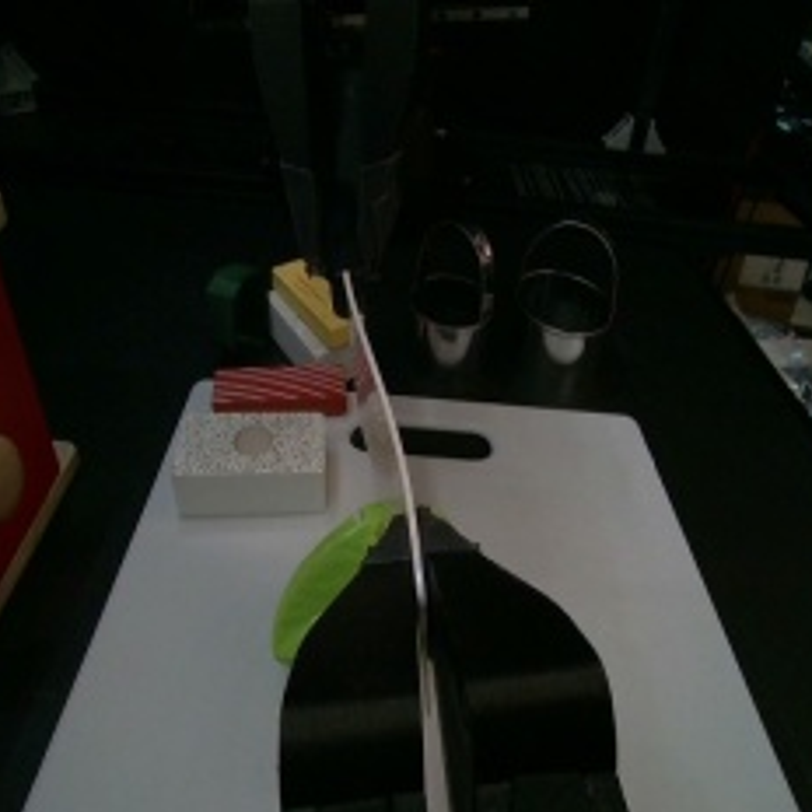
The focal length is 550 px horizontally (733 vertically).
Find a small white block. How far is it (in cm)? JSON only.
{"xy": [225, 463], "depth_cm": 27.9}
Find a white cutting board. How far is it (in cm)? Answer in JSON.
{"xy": [159, 771], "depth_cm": 20.6}
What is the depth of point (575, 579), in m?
0.280
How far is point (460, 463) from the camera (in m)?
0.327
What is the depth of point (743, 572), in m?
0.296
